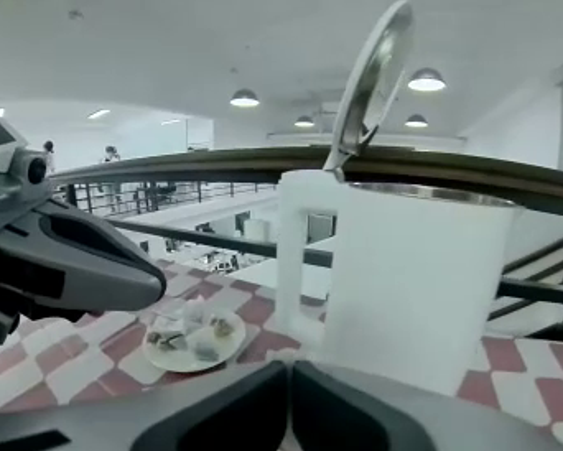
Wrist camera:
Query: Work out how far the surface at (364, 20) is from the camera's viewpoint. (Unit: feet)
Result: 10.4 ft
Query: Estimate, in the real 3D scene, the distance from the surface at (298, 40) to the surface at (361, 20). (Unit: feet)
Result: 3.8 ft
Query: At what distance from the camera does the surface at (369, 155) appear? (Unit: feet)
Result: 1.4 ft
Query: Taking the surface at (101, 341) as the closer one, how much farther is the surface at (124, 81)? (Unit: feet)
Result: 10.9 ft
